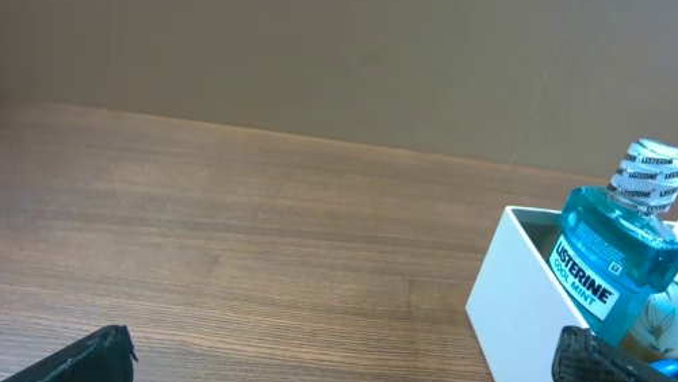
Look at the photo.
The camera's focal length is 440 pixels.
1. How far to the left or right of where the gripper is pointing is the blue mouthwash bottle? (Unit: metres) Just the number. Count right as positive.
0.157
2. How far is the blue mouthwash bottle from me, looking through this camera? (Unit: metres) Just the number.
0.251
